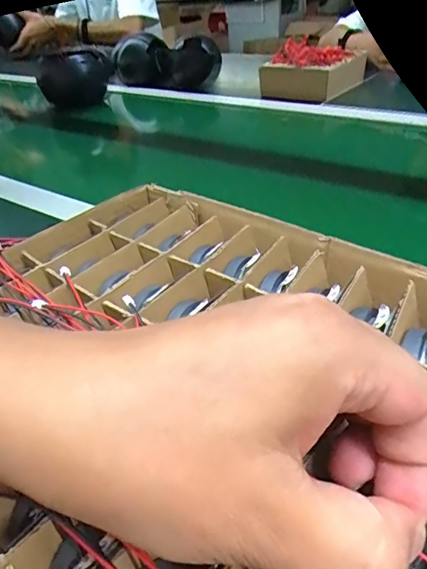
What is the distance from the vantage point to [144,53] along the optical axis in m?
0.91

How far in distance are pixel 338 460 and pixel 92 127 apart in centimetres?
71.1

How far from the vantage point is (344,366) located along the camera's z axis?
0.372 feet

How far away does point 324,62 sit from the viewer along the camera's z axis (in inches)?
27.56

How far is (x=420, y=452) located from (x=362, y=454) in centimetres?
1.9

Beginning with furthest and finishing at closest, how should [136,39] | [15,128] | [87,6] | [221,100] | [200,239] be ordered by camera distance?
[87,6] > [15,128] > [136,39] > [221,100] > [200,239]

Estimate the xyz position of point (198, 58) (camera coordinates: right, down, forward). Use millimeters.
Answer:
(-29, -427, 833)

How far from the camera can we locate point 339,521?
0.366 feet

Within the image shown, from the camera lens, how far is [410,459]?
0.440 ft

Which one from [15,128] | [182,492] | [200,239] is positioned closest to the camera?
[182,492]

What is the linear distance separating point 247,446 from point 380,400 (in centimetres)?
4.0

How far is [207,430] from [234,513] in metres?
0.02

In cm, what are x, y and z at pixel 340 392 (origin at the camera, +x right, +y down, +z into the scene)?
(3.3, 2.8, 11.3)

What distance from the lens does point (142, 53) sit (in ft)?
2.97

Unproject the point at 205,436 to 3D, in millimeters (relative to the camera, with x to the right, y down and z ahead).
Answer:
(-2, 36, 105)

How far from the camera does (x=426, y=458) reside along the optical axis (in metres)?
0.13

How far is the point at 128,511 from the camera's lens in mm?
103

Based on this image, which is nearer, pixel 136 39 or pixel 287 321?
pixel 287 321

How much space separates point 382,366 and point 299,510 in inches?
1.67

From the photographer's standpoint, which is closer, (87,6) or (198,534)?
(198,534)

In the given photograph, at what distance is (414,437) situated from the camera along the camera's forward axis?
0.13m

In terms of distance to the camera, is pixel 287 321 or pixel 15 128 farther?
pixel 15 128

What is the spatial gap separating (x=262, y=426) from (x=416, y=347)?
0.13 m
